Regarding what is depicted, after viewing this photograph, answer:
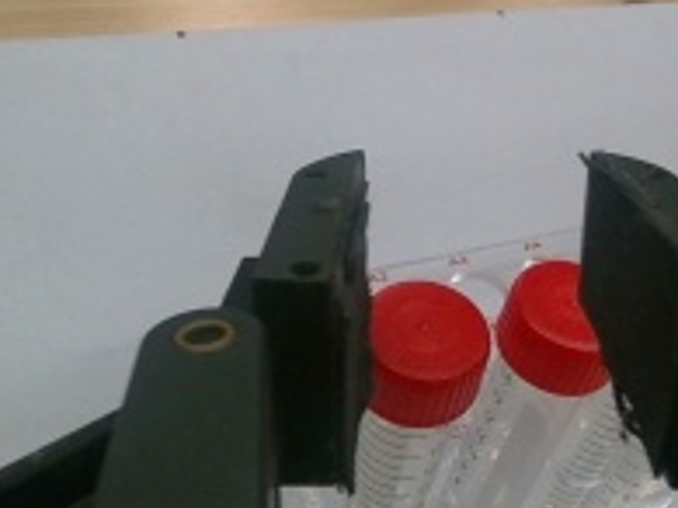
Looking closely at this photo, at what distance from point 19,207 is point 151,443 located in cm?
27.0

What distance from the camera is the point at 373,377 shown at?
10.5cm

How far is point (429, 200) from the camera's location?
1.094 ft

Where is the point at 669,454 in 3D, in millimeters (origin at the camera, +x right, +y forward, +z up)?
(36, 81, -22)

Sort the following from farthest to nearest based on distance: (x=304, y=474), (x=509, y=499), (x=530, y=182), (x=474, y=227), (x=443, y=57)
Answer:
(x=443, y=57) > (x=530, y=182) > (x=474, y=227) > (x=509, y=499) > (x=304, y=474)

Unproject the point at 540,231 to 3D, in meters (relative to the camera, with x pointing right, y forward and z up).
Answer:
(0.089, 0.325, 0.010)

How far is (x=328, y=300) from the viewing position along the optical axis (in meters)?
0.077

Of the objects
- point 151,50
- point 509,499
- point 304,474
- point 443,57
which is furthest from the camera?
point 443,57

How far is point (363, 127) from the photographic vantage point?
366 millimetres

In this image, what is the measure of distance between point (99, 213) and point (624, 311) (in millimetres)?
252

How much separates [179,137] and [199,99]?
32mm

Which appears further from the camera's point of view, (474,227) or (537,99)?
(537,99)

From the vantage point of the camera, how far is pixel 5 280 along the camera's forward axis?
278 mm

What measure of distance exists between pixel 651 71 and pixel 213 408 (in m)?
0.441

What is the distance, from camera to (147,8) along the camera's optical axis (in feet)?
1.501

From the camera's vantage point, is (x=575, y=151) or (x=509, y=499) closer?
(x=509, y=499)

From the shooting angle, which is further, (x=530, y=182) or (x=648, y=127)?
(x=648, y=127)

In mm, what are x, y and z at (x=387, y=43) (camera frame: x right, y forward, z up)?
(28, 425, 121)

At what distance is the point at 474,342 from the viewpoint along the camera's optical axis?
0.114m

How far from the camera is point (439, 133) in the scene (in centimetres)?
37.0

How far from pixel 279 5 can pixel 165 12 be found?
72 mm

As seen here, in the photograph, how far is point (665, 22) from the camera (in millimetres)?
488
